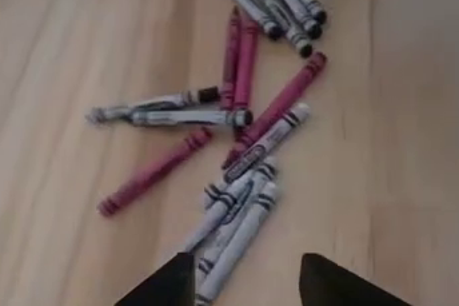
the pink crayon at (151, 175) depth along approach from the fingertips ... 5.7 inches
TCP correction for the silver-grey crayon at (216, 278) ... 0.3 inches to the left / 2.1 inches down
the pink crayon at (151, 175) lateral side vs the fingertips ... left
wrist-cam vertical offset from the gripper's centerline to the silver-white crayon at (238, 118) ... 0.6 inches up
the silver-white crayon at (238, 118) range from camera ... 9.5 inches
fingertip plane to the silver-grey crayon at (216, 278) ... 3.5 inches
